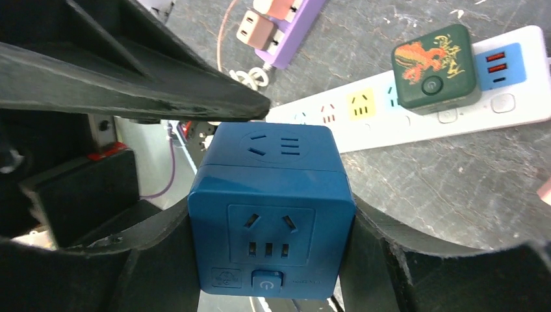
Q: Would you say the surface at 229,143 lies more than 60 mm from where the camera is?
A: yes
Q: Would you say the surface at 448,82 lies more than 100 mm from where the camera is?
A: yes
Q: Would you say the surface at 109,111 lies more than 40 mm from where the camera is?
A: yes
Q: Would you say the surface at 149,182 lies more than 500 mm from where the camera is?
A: yes
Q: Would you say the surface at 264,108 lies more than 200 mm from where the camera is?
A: no
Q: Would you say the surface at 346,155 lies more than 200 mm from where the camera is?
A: yes
